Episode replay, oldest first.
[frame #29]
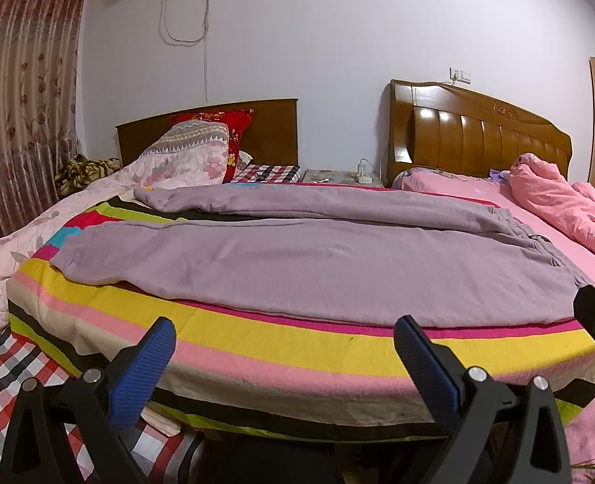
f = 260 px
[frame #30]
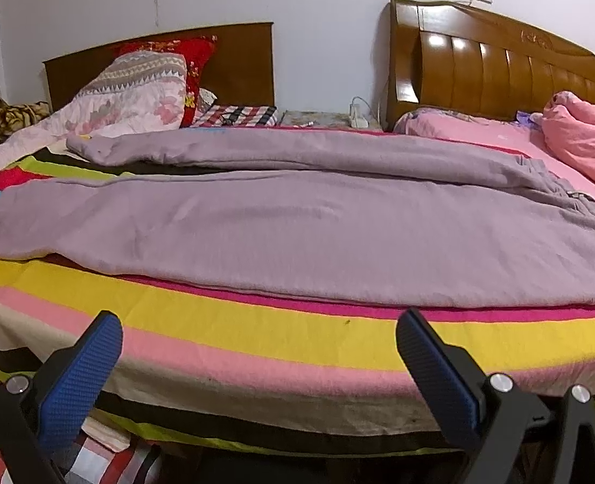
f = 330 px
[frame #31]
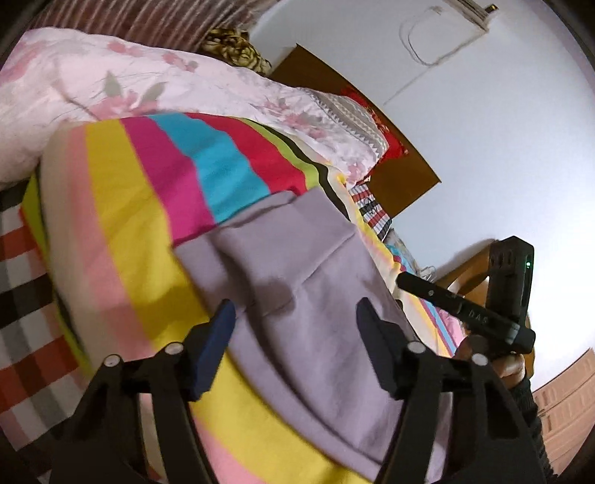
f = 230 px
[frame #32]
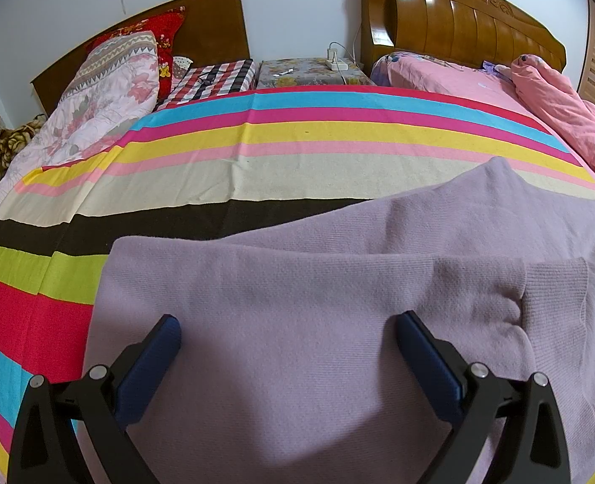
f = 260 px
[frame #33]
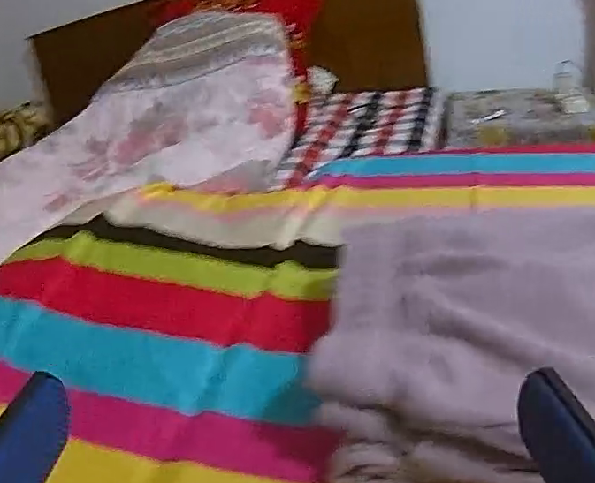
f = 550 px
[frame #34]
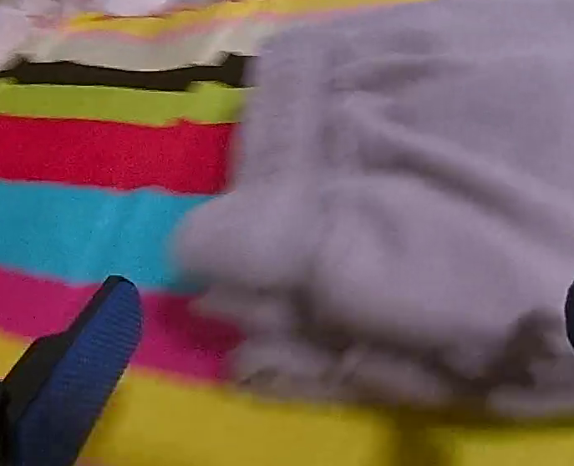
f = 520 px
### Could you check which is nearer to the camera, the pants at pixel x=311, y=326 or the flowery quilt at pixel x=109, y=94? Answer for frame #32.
pants

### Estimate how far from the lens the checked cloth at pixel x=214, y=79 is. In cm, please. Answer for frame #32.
93.8

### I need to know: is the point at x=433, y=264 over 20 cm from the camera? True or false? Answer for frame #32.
false

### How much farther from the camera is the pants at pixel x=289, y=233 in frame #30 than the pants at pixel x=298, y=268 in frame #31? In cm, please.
12.5

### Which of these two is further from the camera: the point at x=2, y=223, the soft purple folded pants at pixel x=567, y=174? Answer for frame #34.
point at x=2, y=223

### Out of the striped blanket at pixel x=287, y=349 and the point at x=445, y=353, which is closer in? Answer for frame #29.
point at x=445, y=353

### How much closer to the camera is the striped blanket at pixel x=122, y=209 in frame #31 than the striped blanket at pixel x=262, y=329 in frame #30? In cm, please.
9.2

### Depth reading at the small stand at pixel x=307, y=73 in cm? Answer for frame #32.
96.6

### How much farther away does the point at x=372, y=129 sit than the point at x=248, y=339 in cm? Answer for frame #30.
121.1

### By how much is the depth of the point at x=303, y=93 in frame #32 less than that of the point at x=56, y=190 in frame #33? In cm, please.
92.3

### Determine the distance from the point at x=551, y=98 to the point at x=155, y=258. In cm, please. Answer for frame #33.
139.2

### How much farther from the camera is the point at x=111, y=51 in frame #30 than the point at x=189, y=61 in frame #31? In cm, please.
89.9

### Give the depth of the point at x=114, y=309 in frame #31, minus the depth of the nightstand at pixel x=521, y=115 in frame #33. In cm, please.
-130.0

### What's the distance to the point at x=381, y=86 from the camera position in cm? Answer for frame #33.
169.9

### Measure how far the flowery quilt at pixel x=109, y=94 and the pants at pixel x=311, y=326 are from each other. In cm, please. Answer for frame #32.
107.7

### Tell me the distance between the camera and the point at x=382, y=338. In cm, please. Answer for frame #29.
21.8

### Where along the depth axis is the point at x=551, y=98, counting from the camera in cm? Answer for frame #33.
147.7

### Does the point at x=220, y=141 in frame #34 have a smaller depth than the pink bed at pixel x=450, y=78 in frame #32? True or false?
true

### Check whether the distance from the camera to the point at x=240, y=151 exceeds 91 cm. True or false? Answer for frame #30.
false

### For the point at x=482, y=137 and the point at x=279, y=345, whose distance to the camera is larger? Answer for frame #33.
point at x=482, y=137

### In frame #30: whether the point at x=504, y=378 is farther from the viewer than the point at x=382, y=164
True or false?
false

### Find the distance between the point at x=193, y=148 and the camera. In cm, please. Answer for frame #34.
31.1

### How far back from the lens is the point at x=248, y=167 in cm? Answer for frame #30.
43.6

